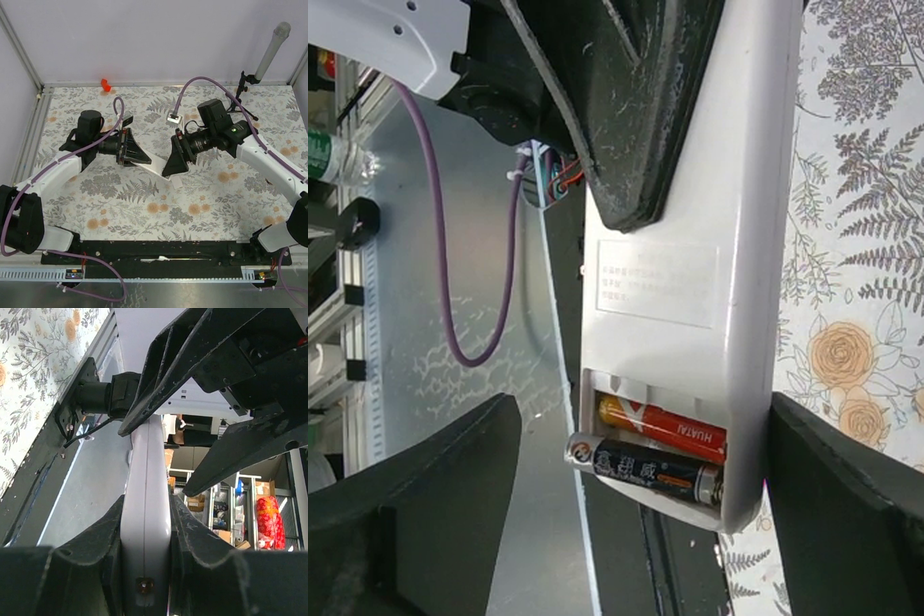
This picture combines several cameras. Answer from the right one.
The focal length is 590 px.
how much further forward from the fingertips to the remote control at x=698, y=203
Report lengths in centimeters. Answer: The remote control at x=698, y=203: 2.1 centimeters.
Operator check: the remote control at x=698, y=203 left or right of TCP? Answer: Looks like right.
